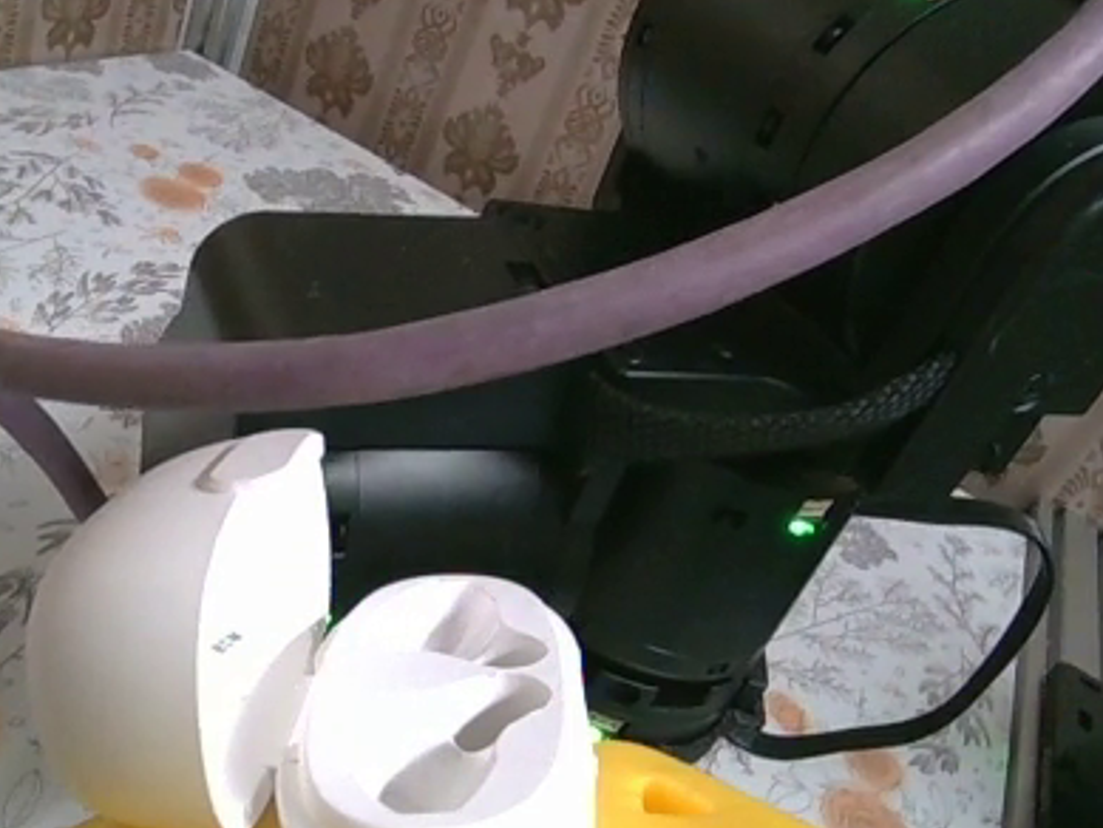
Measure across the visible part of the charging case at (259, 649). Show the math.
True size ≈ 3.9 cm
Opposite edges: (26, 649), (577, 649)
Size in pixels = 577 - 26 = 551 px
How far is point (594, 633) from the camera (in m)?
0.20
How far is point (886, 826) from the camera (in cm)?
43.1
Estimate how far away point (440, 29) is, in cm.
85.0
